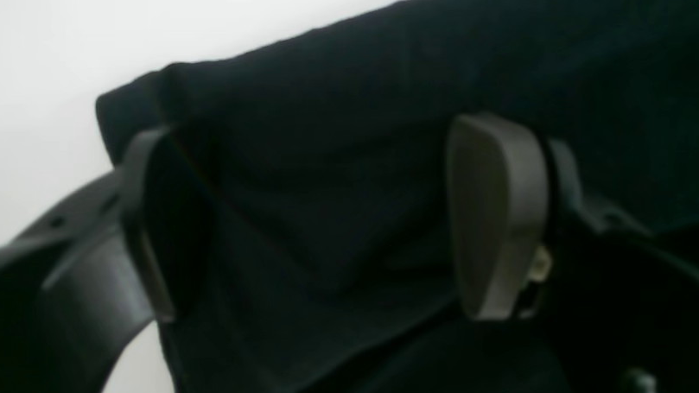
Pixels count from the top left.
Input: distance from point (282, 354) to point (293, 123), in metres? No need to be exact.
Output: 0.06 metres.
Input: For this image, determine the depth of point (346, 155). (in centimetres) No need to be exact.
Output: 11 centimetres.
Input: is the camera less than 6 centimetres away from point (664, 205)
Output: No.
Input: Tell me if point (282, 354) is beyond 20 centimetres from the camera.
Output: No.
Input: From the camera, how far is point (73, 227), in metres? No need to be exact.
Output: 0.08 metres.
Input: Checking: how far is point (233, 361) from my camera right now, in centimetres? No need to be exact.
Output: 12 centimetres.
